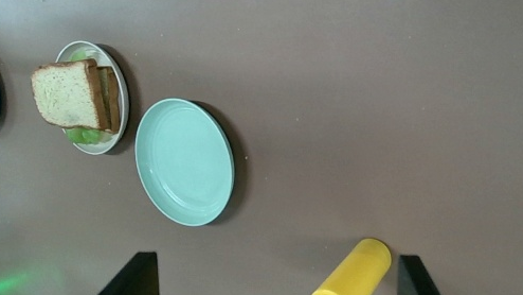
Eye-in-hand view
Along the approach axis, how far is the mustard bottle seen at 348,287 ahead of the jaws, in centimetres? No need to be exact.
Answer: ~23cm
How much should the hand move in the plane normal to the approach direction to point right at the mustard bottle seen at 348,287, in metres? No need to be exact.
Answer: right: 0.05m / down: 0.14m
